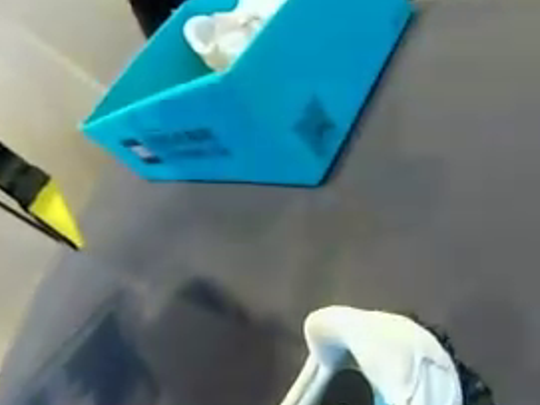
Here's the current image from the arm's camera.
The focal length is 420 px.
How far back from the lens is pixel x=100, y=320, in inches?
19.9
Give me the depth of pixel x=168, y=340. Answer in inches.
15.4
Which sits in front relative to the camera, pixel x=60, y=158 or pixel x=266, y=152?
pixel x=266, y=152
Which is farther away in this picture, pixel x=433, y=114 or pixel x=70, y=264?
pixel x=70, y=264
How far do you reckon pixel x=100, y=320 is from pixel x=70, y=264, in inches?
9.0
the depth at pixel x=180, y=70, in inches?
26.9
